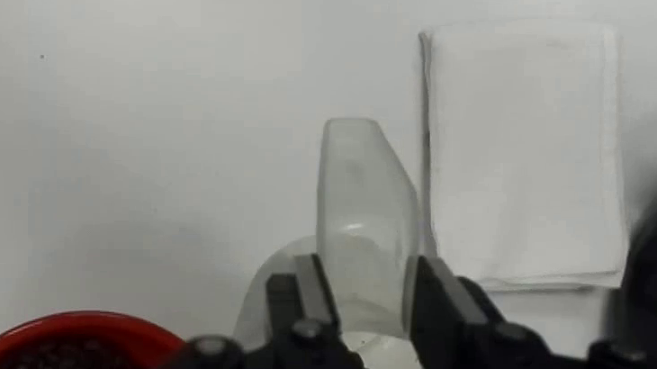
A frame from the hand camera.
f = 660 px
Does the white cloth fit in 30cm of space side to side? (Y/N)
Y.
